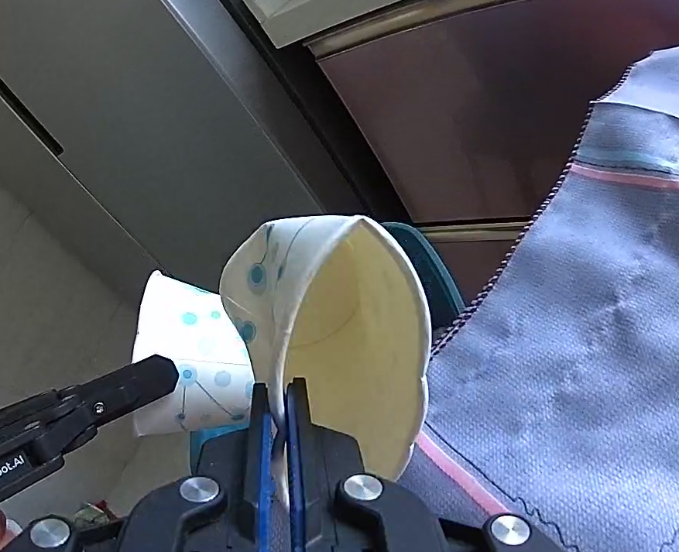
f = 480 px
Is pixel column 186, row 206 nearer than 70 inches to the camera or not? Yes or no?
Yes.
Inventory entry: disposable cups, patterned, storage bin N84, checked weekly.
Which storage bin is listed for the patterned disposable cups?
Bin N84
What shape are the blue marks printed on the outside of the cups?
Round dots
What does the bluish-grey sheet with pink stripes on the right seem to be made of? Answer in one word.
Fabric
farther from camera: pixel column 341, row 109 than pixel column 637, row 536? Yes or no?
Yes.
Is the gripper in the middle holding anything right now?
Yes, it is pinching the rim of a patterned paper cup.
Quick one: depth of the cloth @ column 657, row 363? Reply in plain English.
Maybe 5.3 inches.
